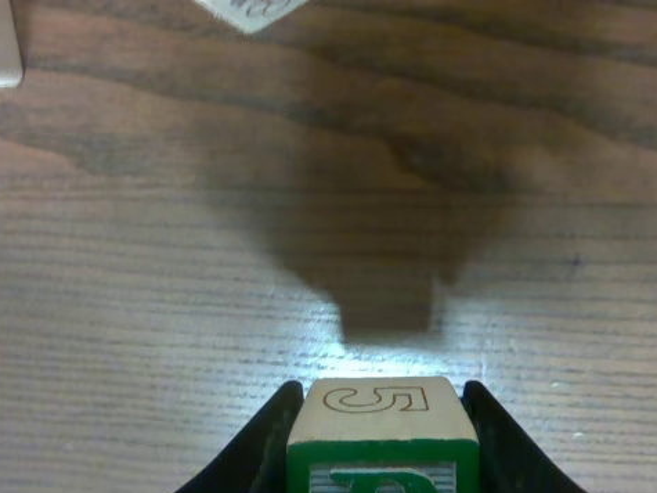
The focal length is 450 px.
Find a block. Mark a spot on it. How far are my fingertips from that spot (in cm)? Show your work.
Where the fingertips would meet: at (371, 408), depth ~ 9.5 cm
Block: at (382, 443), depth ~ 7.1 cm
Forward = object depth - fingertip depth = 7.1 - 9.5 = -2.4 cm
Right of the fingertips ~ 0.2 cm
Down from the fingertips ~ -0.3 cm
Straight-line distance = sqrt(forward**2 + right**2 + down**2) = sqrt((-2.4)**2 + 0.2**2 + (-0.3)**2) = 2.4 cm
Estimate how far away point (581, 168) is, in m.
0.109
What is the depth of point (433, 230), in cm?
11.4
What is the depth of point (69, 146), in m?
0.111
